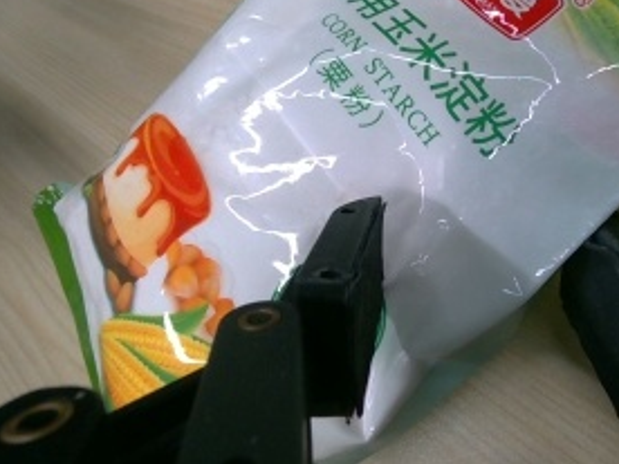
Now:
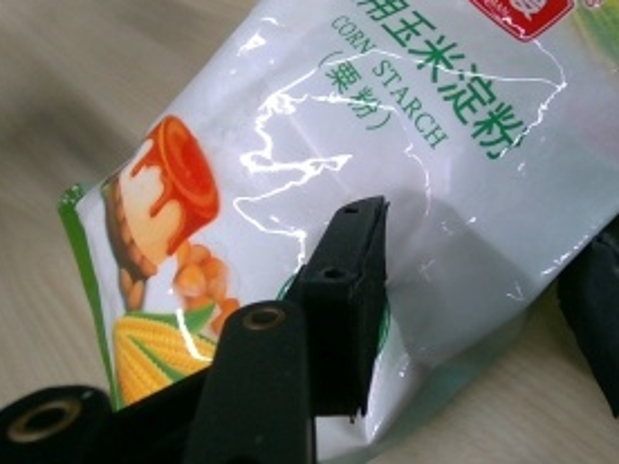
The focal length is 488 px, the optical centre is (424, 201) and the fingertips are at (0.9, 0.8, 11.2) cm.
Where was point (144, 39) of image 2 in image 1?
[96, 42]
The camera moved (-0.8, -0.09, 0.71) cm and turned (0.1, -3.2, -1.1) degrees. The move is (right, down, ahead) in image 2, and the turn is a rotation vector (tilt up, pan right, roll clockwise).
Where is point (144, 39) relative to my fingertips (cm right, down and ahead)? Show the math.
Same point in image 1: (96, 42)
Lens distortion: small
Corrected for the turn = (96, 42) rotated by (-0.1, 3.2, 1.1) degrees = (137, 43)
Disparity in x = 137 - 144 = -7 px, too small to triangulate
Depth by eye: about 21.9 cm
Right of the camera = (x - centre x) * depth / focal length = (144 - 424) * 21.9 / 488 = -12.6 cm
Down from the camera = (y - centre y) * depth / focal length = (39 - 201) * 21.9 / 488 = -7.3 cm
Offset = (right, down, depth) - fingertips = (-12.6, -7.3, 21.9) - (0.9, 0.8, 11.2) = (-13.5, -8.1, 10.7) cm
Is that point where the fingertips would close? no
